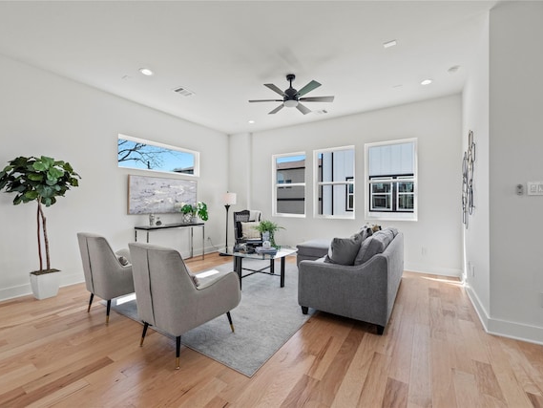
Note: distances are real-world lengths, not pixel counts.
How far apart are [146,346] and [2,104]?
3.52 meters

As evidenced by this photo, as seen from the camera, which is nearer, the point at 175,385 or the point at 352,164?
the point at 175,385

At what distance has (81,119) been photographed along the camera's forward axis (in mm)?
3952

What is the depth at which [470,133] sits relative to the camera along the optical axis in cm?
342

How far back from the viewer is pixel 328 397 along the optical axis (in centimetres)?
166

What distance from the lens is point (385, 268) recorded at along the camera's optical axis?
240cm

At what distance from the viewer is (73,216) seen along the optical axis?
3849 mm

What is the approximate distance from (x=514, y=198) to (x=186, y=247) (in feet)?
17.4

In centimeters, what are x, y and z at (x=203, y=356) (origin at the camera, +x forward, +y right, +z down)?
(207, -54, 122)

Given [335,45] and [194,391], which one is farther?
[335,45]

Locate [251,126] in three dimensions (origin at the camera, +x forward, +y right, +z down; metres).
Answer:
(6.22, -0.49, -1.85)

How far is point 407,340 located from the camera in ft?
7.72

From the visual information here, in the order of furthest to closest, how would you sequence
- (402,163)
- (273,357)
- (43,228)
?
1. (402,163)
2. (43,228)
3. (273,357)

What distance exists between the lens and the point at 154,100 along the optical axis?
15.0 ft

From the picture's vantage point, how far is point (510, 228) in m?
2.41

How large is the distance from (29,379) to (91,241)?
1224mm

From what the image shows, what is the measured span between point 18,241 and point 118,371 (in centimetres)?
274

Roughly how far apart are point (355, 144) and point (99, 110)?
464cm

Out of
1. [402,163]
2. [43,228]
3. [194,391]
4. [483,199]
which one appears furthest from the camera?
[402,163]

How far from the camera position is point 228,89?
4.11 meters

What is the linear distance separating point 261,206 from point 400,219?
3151 mm

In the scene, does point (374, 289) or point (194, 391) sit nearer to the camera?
point (194, 391)

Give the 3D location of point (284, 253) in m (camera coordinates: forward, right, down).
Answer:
(3.86, 0.19, 0.73)
